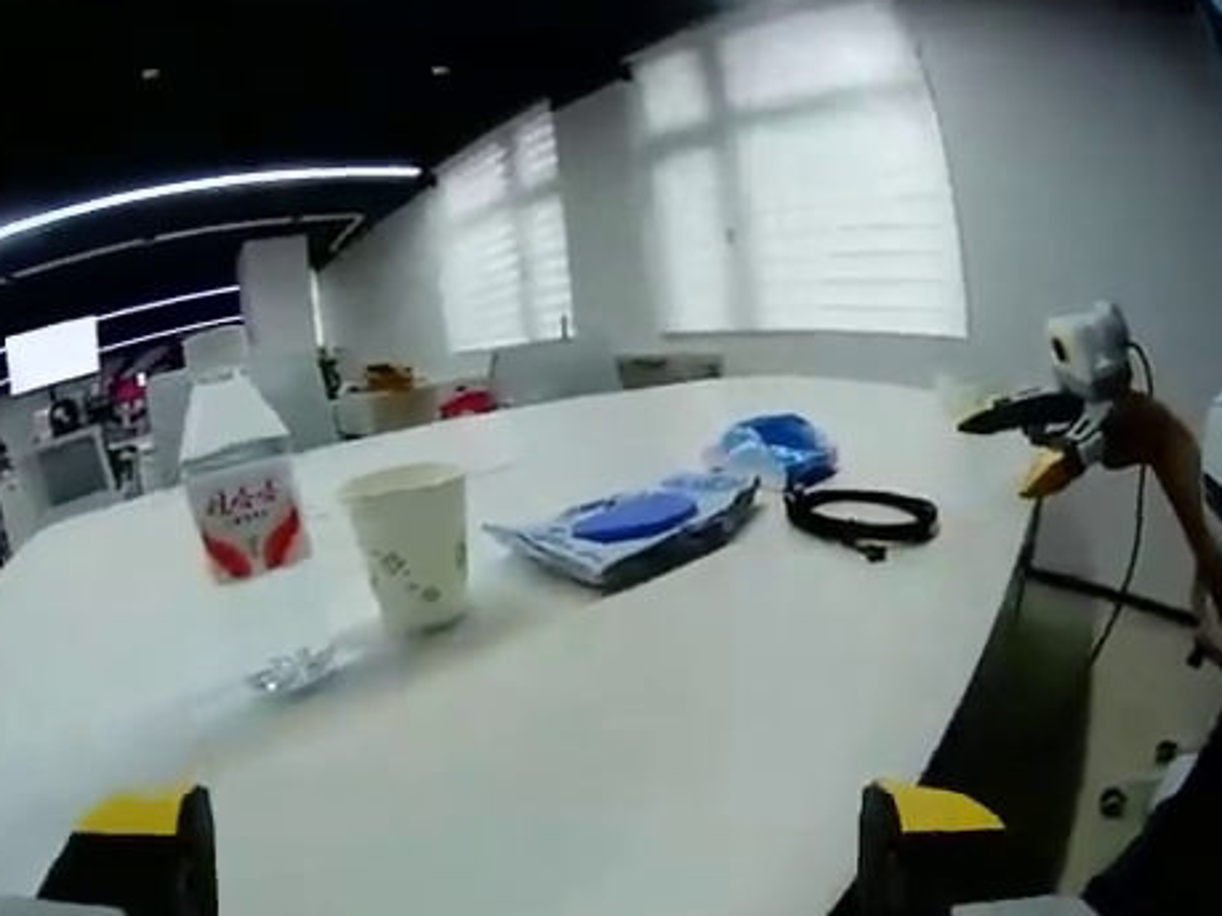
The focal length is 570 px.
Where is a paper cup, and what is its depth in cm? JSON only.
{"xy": [408, 509], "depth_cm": 27.4}
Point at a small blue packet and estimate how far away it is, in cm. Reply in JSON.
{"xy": [616, 541], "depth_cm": 37.7}
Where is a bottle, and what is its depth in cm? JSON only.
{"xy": [235, 443], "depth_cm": 21.5}
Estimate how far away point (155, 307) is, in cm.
447.8
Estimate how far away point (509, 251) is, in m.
3.717
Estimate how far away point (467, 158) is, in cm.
378.1
